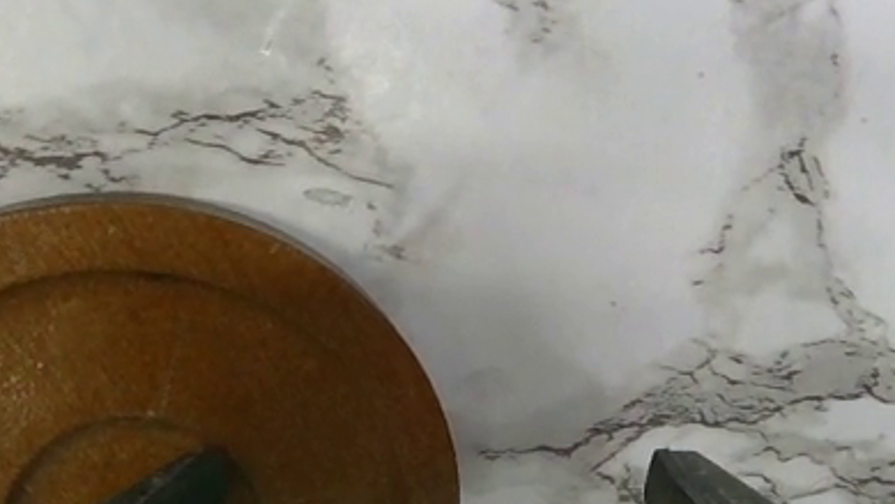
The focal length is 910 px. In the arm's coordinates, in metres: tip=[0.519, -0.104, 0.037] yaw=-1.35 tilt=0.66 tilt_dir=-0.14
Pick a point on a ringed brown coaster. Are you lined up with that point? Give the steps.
Ringed brown coaster: at (51, 348)
Going straight down, the gripper lands at: (423, 451)
Gap right in the picture ≈ -0.057 m
Gap up in the picture ≈ 0.022 m
Picture right, in the arm's axes = (cos(yaw), sin(yaw)) = (cos(-1.35), sin(-1.35)) = (0.219, -0.976)
Picture up, in the arm's axes = (-sin(yaw), cos(yaw)) = (0.976, 0.219)
Move = gap right × picture right + gap up × picture up = -0.057 × (0.219, -0.976) + 0.022 × (0.976, 0.219) = (0.009, 0.060) m
New position = tip + move = (0.519, -0.104) + (0.009, 0.060) = (0.528, -0.044) m
Distance to move = √(0.009² + 0.060²) = 0.061 m
Lined up (within 0.02 m)? 0.061 ≥ 0.02, so no
